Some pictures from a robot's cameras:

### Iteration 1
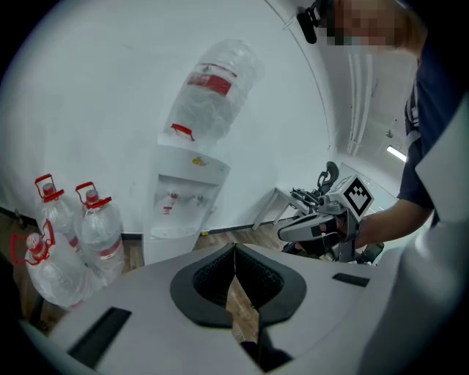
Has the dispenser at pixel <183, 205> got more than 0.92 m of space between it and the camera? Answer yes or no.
No.
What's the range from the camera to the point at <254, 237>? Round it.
The point at <254, 237> sits about 1.54 m away.
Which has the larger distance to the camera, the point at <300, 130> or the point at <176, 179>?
I think the point at <300, 130>.
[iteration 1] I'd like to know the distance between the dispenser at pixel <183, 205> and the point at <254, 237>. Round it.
About 1.36 m, straight-line.
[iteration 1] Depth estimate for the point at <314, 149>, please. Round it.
1.59 m or so.

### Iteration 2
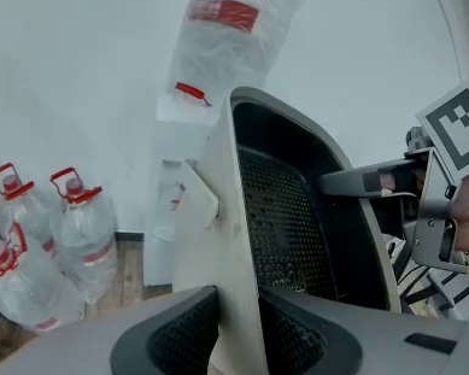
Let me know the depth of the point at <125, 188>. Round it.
I'd estimate 0.77 m.
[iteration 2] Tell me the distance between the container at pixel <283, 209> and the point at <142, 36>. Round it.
The distance is about 0.66 m.
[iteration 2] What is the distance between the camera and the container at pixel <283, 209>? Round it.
That's 0.20 m.
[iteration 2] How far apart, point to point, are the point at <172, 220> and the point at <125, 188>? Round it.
Estimated: 0.35 m.
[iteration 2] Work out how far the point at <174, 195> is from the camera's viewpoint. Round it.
0.54 m or so.
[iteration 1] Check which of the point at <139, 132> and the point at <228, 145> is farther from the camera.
My answer is the point at <228, 145>.
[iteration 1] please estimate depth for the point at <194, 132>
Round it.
Looks like 0.37 m.
